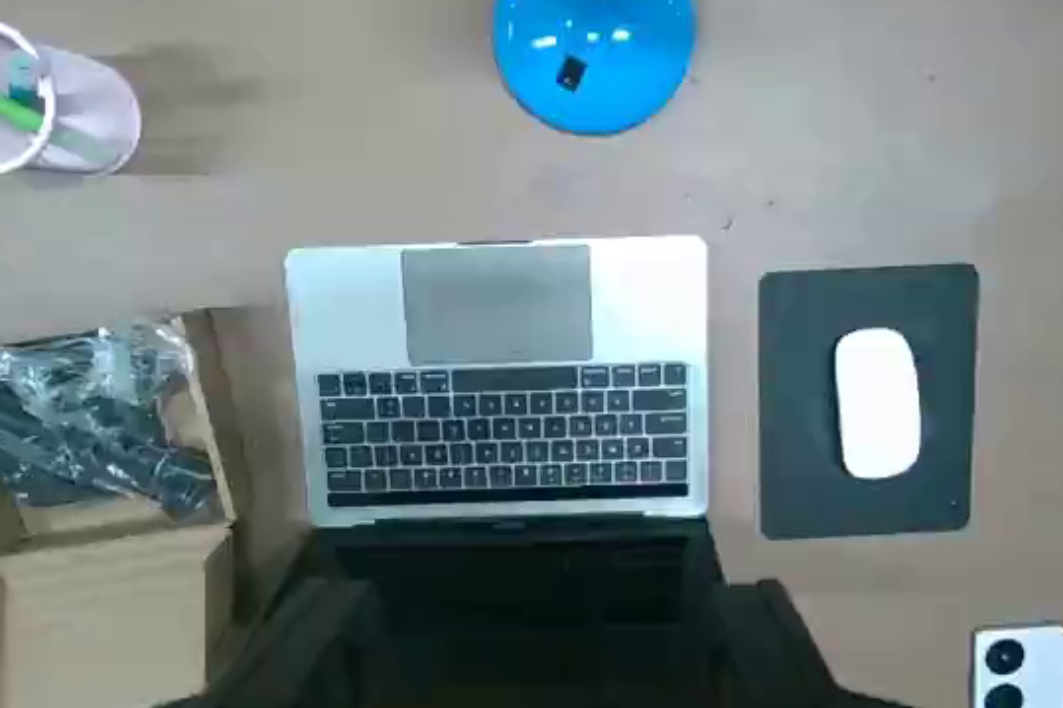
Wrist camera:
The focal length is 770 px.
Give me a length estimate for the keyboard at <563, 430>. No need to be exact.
around 0.28 m
